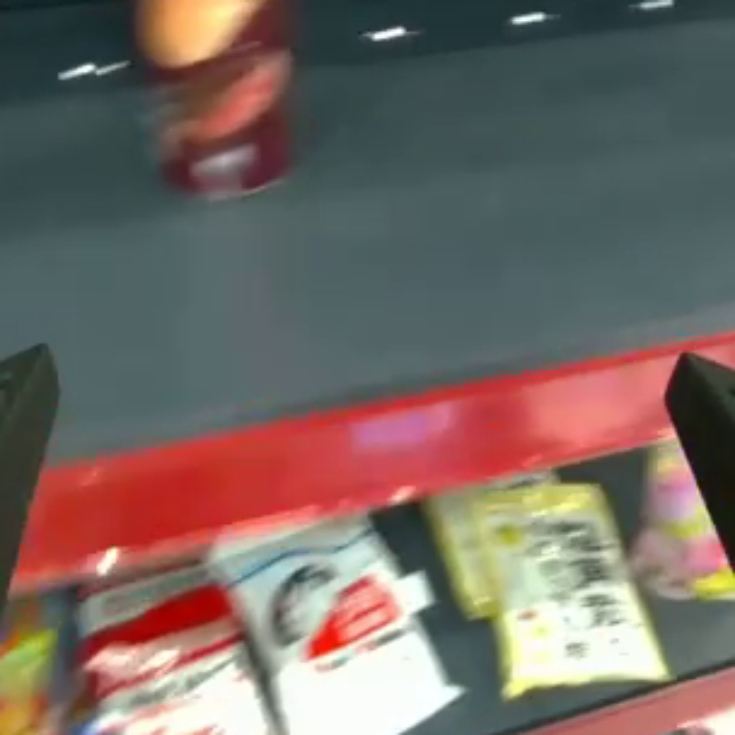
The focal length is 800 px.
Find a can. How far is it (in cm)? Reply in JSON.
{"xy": [209, 13], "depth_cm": 32.9}
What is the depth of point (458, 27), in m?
0.514
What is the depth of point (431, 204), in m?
0.382
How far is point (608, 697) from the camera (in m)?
0.635
